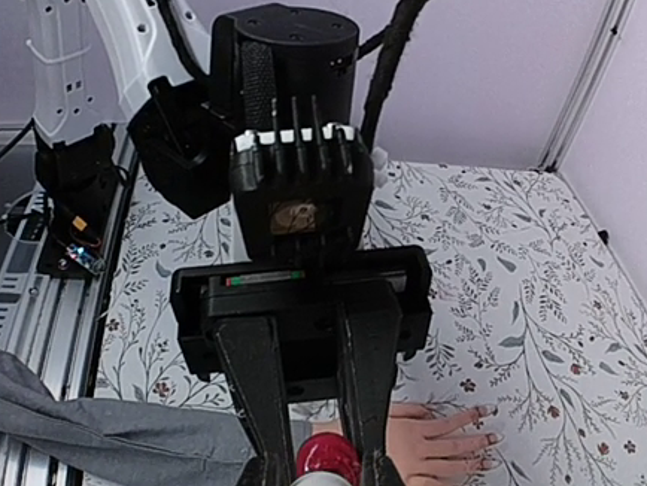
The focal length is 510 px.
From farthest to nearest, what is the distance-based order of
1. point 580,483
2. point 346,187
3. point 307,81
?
point 580,483 → point 307,81 → point 346,187

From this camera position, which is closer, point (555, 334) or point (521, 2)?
point (555, 334)

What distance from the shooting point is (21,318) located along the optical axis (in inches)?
18.66

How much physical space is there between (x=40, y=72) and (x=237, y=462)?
1.257ft

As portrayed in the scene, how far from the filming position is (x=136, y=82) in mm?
276

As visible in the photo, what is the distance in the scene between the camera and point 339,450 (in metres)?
0.141

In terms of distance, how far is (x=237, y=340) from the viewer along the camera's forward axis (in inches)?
6.52

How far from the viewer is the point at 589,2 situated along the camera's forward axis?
2.215 feet

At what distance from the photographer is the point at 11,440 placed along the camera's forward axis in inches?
14.97

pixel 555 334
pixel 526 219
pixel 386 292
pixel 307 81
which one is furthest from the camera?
pixel 526 219

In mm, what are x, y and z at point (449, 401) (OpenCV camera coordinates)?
(129, 163, 495)

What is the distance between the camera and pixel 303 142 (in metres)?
0.128

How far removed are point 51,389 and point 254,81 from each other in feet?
1.268

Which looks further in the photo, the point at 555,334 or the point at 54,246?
the point at 555,334

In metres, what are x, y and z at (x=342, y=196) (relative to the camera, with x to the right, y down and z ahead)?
(0.005, -0.012, 0.131)

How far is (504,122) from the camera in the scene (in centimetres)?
83.0

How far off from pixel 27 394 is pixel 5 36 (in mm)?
539

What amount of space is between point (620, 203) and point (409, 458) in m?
0.558

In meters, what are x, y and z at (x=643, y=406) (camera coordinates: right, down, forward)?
(0.387, 0.202, 0.514)

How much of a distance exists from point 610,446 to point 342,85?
0.500 m

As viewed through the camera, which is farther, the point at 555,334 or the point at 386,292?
the point at 555,334

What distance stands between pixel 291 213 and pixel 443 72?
0.695 meters

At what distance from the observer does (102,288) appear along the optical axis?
52.5 centimetres
